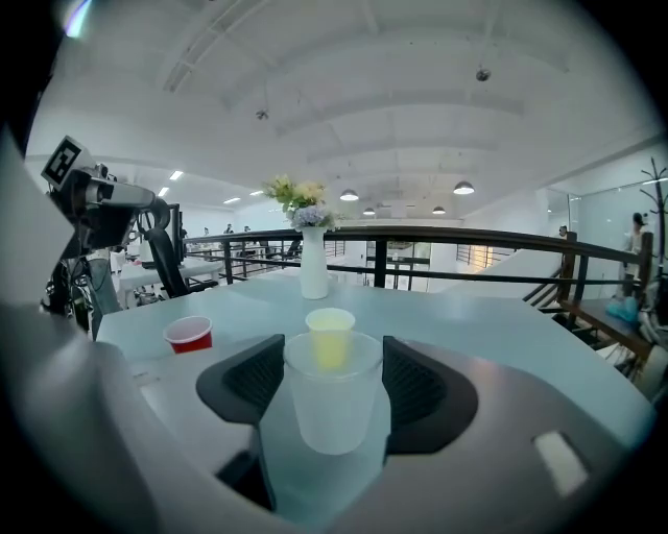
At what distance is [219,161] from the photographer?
2.531m

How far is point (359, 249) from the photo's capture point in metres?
7.655

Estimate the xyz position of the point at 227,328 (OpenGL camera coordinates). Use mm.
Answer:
(-259, -162, -318)

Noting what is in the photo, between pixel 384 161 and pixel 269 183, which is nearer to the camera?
pixel 269 183

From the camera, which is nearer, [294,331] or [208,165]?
[294,331]

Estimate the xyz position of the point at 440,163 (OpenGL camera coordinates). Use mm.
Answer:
(3074, 2839, -3670)

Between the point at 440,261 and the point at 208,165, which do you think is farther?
the point at 440,261

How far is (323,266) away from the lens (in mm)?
526

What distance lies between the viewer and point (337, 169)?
4.729 meters

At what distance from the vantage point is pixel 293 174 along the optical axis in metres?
4.453

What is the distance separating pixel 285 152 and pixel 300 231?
447.1 cm

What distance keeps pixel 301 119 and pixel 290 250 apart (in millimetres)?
3487

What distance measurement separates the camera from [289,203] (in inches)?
17.77

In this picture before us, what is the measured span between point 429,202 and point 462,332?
21.310ft

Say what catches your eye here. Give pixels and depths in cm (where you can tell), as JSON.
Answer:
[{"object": "black railing", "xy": [471, 242], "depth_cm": 63.9}, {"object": "clear plastic cup", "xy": [334, 402]}]

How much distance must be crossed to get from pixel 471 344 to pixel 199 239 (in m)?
2.418

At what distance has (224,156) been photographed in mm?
2574

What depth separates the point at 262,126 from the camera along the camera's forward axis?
8.876ft
